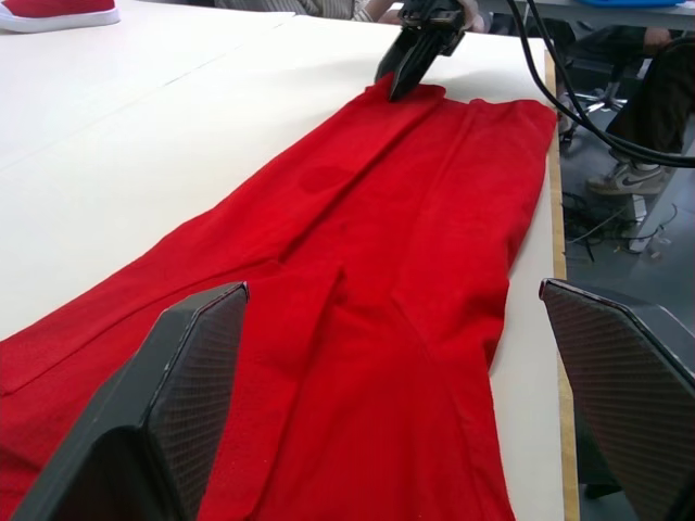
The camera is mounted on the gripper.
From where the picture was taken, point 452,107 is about 40.2cm away.
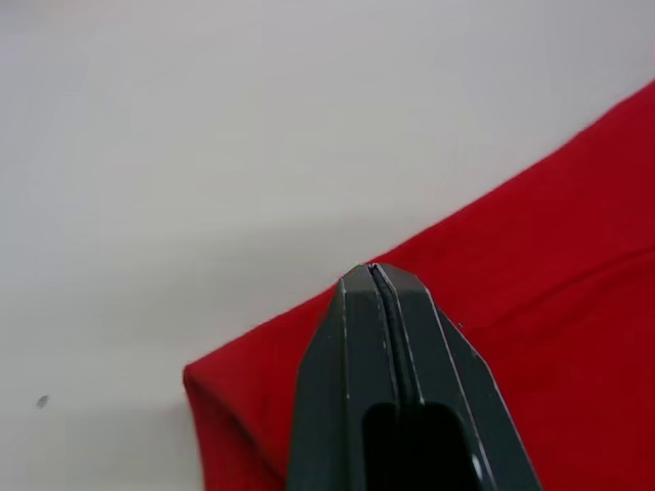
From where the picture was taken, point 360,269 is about 8.7cm away.
